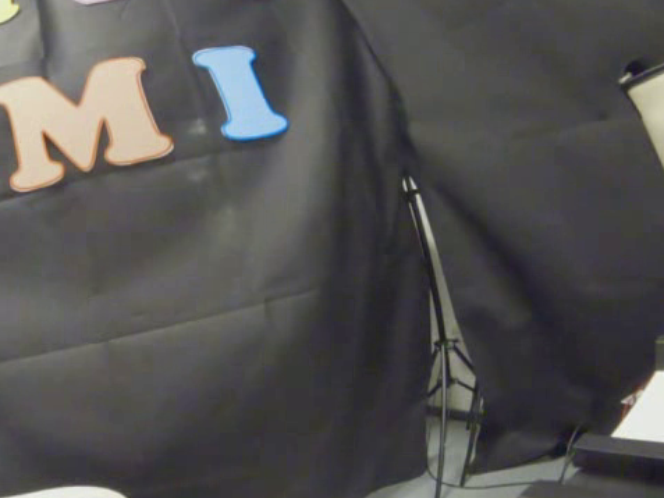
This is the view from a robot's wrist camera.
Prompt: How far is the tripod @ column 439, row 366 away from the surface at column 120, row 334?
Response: Approximately 0.736 m.

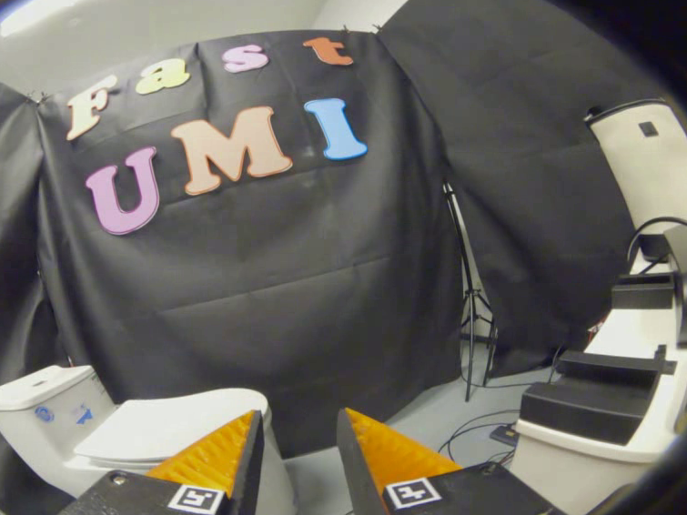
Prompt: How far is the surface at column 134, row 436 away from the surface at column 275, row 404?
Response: Approximately 0.512 m.

